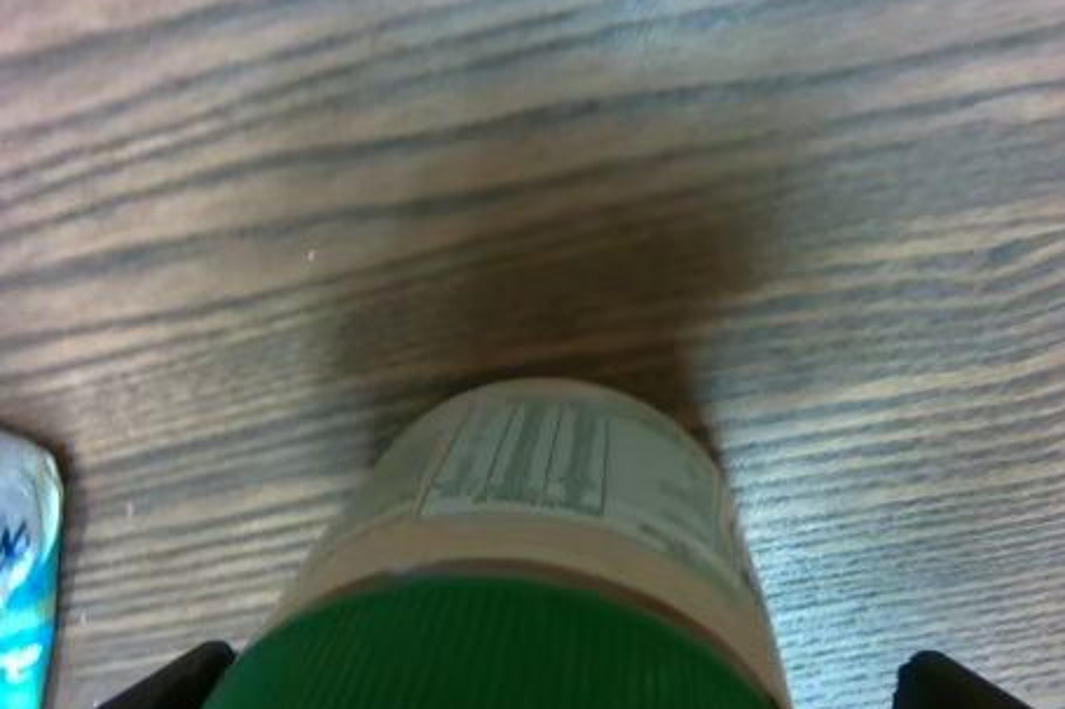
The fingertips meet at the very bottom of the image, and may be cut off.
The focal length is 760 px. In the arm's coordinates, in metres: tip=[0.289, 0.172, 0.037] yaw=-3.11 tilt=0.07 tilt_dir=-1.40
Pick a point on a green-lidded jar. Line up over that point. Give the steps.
Green-lidded jar: pixel (509, 672)
Going straight down, the gripper lands at: (595, 514)
Gap right in the image ~ -0.006 m
Gap up in the image ~ 0.025 m (as if seen from straight overhead; perspective puts the point's pixel below the landing spot)
Image right, in the arm's axes = (cos(yaw), sin(yaw)) = (cos(-3.11), sin(-3.11)) = (-1.000, -0.032)
Image up, in the arm's axes = (-sin(yaw), cos(yaw)) = (0.032, -1.000)
Move = gap right * image right + gap up * image up = -0.006 * (-1.000, -0.032) + 0.025 * (0.032, -1.000) = (0.007, -0.025) m
New position = tip + move = (0.289, 0.172) + (0.007, -0.025) = (0.296, 0.147) m
Distance to move = sqrt(0.007**2 + (-0.025)**2) = 0.026 m
Lined up before the move (within 0.02 m)? 0.026 >= 0.02, so no
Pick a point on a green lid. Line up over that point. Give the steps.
Green lid: pixel (466, 703)
Going straight down, the gripper lands at: (595, 514)
Gap right in the image ~ -0.009 m
Gap up in the image ~ 0.025 m (as if seen from straight overhead; perspective puts the point's pixel below the landing spot)
Image right, in the arm's axes = (cos(yaw), sin(yaw)) = (cos(-3.11), sin(-3.11)) = (-1.000, -0.032)
Image up, in the arm's axes = (-sin(yaw), cos(yaw)) = (0.032, -1.000)
Move = gap right * image right + gap up * image up = -0.009 * (-1.000, -0.032) + 0.025 * (0.032, -1.000) = (0.010, -0.025) m
New position = tip + move = (0.289, 0.172) + (0.010, -0.025) = (0.299, 0.147) m
Distance to move = sqrt(0.010**2 + (-0.025)**2) = 0.027 m
Lined up before the move (within 0.02 m)? 0.027 >= 0.02, so no
